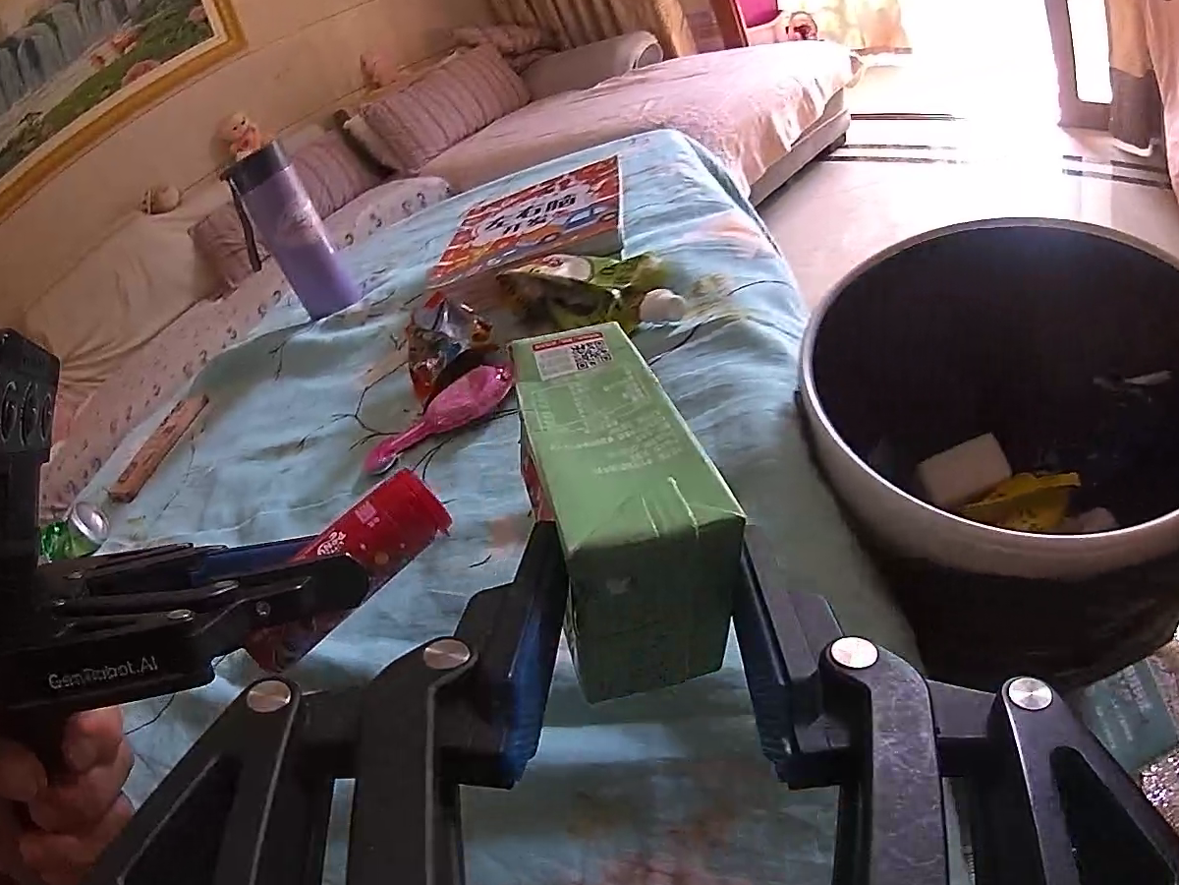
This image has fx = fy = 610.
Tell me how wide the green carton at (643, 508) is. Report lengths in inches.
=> about 1.2 in
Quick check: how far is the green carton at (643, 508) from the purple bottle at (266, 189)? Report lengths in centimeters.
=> about 56.0 cm
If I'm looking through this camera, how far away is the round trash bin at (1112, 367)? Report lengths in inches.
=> about 9.3 in
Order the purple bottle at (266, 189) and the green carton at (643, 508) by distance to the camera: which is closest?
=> the green carton
